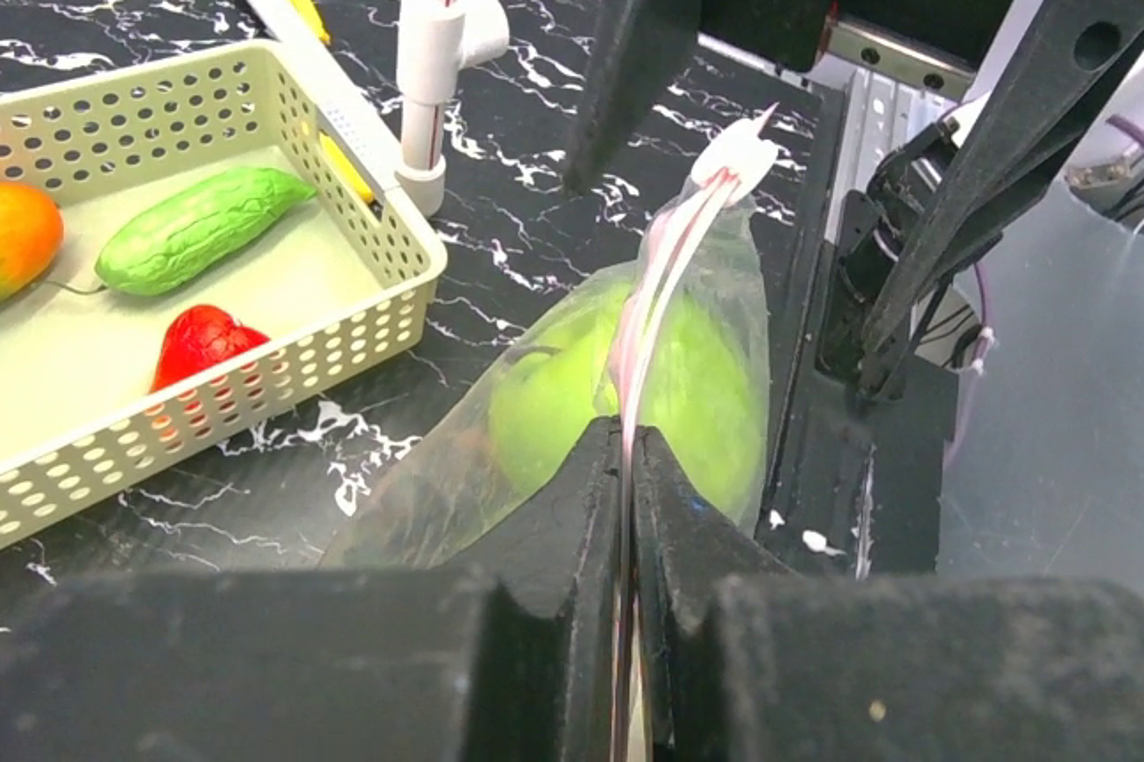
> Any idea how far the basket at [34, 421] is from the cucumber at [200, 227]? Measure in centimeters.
13.3 centimeters.
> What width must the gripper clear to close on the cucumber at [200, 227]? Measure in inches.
1.7 inches.
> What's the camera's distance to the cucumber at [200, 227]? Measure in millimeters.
440 millimeters.
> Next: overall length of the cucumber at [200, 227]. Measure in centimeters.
11.9 centimeters.
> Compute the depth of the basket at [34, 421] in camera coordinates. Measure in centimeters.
39.6 centimeters.
